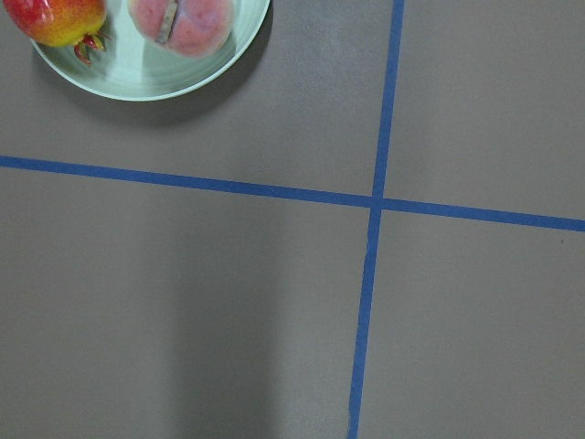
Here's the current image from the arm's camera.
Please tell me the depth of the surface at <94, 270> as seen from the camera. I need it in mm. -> 377 mm
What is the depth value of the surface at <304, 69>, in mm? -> 380 mm
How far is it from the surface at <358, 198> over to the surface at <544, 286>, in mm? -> 178 mm
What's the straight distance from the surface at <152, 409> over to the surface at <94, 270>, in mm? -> 133 mm
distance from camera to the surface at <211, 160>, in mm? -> 379 mm
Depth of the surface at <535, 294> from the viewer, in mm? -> 366 mm
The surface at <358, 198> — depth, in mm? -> 374 mm
